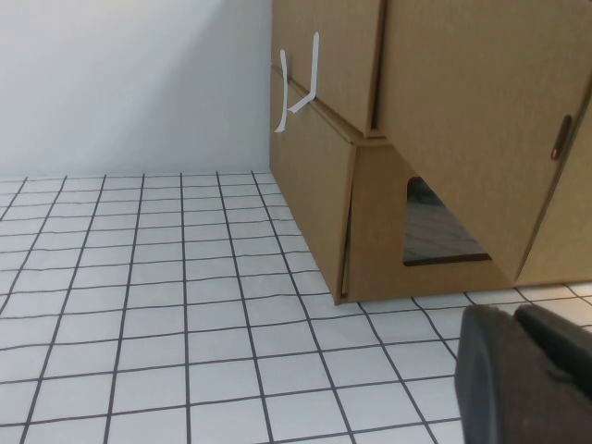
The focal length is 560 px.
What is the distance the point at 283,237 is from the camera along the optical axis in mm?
527

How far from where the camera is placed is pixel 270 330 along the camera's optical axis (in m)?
0.388

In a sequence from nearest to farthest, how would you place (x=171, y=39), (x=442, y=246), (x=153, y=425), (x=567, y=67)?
(x=567, y=67), (x=153, y=425), (x=442, y=246), (x=171, y=39)

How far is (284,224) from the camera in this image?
553 millimetres

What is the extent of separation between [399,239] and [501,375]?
0.322 meters

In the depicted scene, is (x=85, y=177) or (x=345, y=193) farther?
(x=85, y=177)

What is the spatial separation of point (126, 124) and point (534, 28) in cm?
51.7

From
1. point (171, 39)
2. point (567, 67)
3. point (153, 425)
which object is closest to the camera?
point (567, 67)

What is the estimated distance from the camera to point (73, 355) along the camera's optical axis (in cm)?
36.0

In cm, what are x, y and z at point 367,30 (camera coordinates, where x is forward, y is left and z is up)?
(35.6, -4.4, 12.4)

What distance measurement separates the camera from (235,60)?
2.070 ft

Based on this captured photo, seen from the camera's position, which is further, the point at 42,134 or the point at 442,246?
the point at 42,134

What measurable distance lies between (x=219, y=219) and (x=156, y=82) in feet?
0.606

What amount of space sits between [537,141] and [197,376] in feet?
0.762

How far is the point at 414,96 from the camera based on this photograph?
12.55 inches

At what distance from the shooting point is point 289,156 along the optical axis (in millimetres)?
569

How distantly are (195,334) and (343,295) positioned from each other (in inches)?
4.44

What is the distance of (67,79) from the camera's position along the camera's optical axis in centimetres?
61.4

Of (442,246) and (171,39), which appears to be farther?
(171,39)

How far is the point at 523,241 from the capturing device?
243 millimetres

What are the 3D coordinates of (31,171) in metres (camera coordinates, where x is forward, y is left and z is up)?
(0.657, 0.308, 0.064)

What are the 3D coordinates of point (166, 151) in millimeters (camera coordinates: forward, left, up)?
(669, 156, 90)

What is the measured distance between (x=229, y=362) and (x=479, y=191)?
0.611 ft
